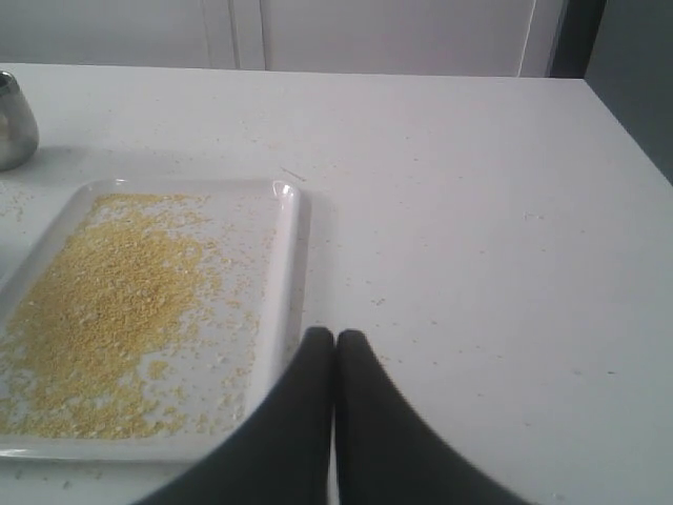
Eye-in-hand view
* **3D dist the spot at pixel [522, 275] to the spot at pixel [133, 189]:** 33.6cm
* **the spot at pixel [146, 451] camera range:** 27.0cm
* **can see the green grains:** No
* **yellow grains position in the image:** [105, 305]
